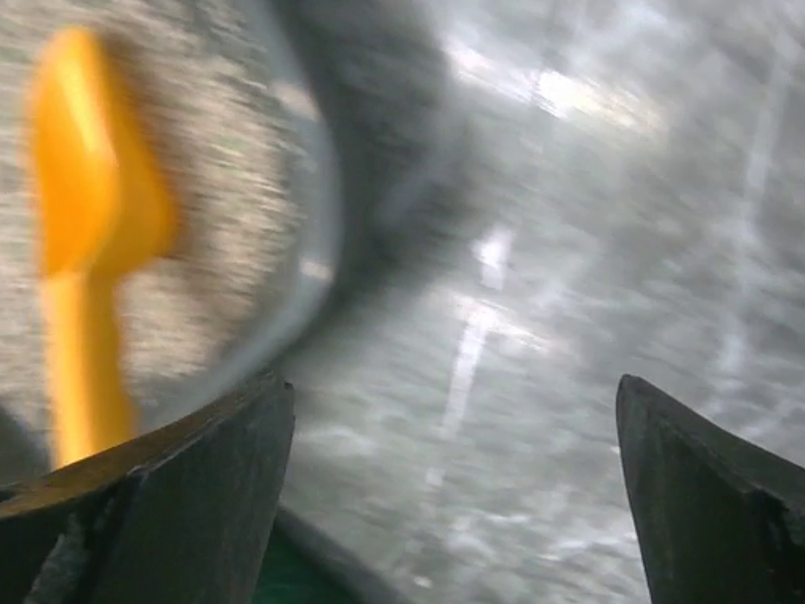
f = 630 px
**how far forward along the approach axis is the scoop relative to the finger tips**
103 millimeters

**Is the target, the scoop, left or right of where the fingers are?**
left

